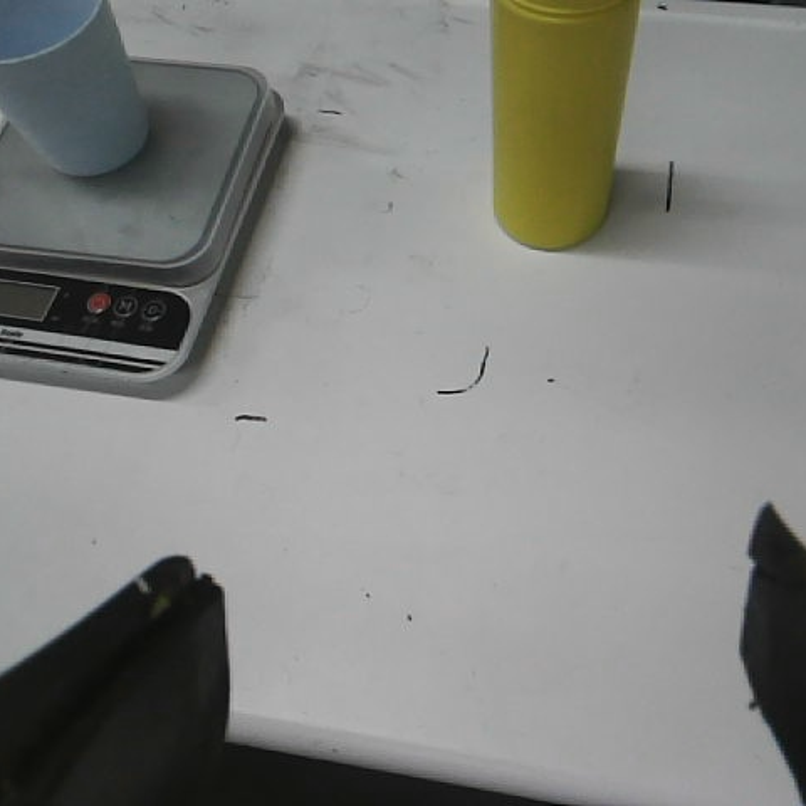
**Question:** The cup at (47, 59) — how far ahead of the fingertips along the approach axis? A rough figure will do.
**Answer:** That'd be 12 inches.

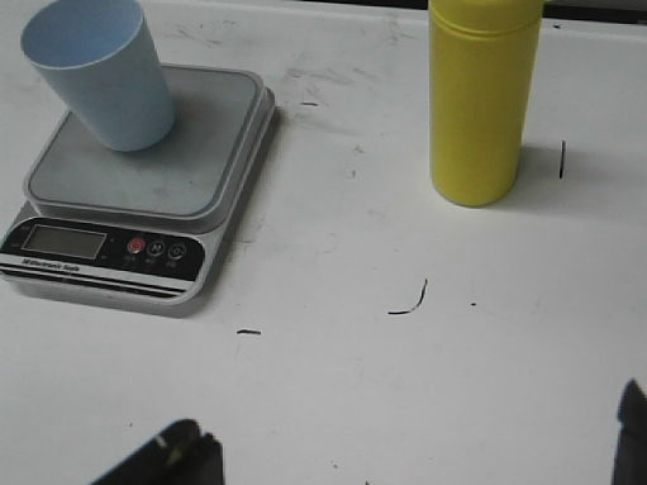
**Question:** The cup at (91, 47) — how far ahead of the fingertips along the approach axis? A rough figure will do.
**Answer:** That'd be 14 inches.

